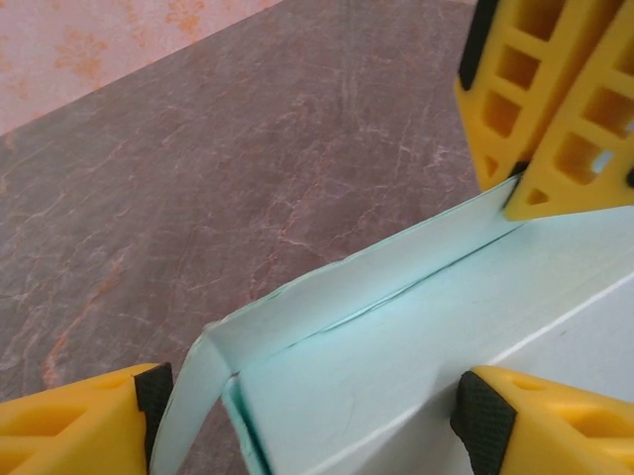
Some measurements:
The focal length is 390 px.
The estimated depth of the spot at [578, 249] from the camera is 5 in.
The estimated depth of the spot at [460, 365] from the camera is 4 in.
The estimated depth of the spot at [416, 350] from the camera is 4 in.
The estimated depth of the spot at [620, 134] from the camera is 3 in.
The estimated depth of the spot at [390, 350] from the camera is 4 in.
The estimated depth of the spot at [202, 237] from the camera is 11 in.
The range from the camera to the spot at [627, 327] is 4 in.
